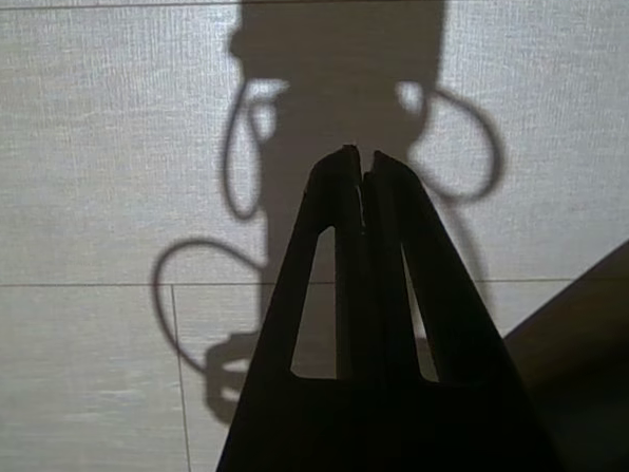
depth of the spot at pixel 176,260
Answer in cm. 49.7
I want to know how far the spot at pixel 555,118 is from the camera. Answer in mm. 458
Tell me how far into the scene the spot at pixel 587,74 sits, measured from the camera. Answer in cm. 44.7
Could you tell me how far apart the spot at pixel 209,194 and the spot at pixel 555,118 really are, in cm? 23.9
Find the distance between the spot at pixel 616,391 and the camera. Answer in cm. 49.1
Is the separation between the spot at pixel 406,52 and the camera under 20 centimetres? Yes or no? no
